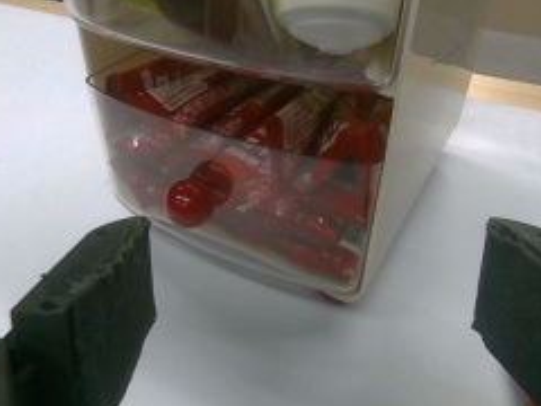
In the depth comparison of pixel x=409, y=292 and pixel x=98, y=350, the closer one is pixel x=98, y=350.
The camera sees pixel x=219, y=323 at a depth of 0.200 m.
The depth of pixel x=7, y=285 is 0.215 m.
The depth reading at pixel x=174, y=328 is 0.199 m.
